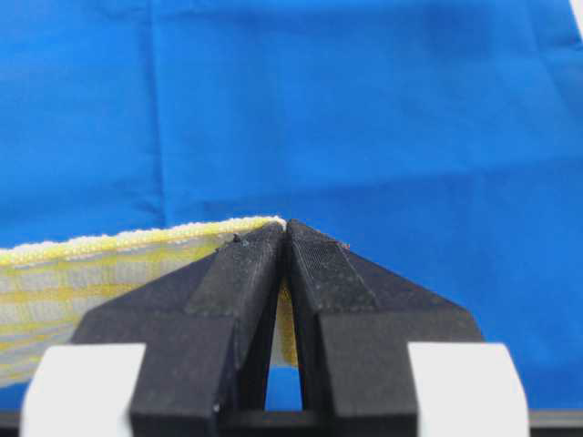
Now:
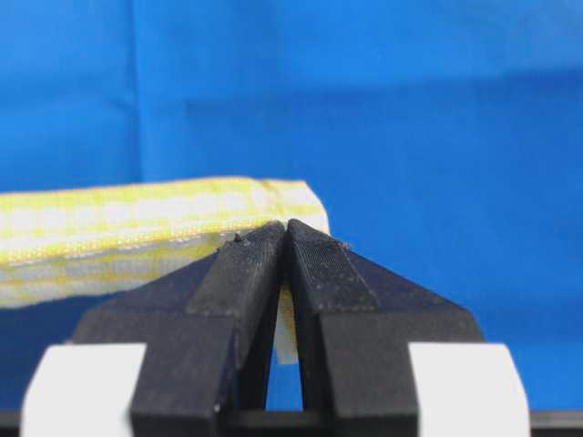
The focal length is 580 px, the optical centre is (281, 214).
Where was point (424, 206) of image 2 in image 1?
hidden
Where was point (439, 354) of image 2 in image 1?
on the gripper
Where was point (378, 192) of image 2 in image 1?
hidden
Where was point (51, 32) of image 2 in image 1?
[76, 150]
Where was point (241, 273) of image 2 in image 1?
on the gripper
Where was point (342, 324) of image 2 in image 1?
on the gripper
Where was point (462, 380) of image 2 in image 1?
on the gripper
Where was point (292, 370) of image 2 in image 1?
hidden
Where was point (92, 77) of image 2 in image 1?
[112, 187]
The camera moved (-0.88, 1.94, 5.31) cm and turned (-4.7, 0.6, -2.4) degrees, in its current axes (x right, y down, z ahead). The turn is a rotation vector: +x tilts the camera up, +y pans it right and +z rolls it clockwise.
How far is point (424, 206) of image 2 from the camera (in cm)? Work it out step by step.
In image 1: hidden, so can't triangulate
Estimated depth ≈ 27.3 cm
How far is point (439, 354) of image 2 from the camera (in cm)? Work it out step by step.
In image 1: it moves with the camera, so can't triangulate
Estimated depth ≈ 7.8 cm
